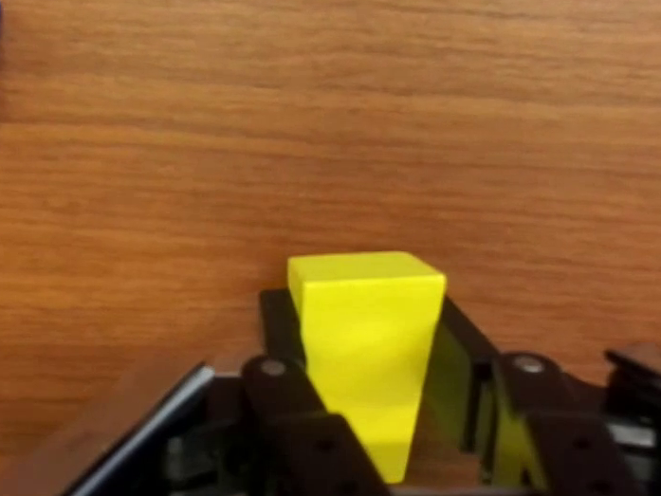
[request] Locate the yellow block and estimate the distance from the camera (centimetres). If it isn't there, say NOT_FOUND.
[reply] <369, 336>, 15.5 centimetres
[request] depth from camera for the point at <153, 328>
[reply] 18.1 centimetres
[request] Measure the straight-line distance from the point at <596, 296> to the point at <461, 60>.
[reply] 6.9 centimetres
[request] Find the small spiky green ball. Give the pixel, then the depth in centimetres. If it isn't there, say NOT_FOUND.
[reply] NOT_FOUND
